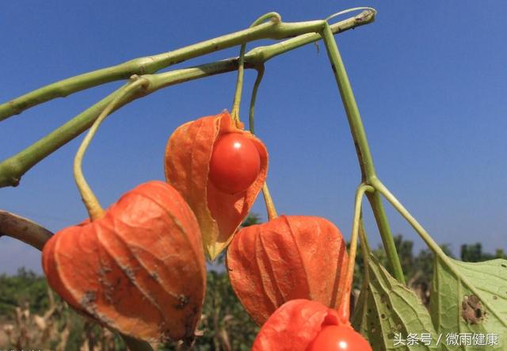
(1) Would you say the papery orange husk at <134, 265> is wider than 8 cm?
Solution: No.
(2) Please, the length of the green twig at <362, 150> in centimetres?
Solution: 8 cm.
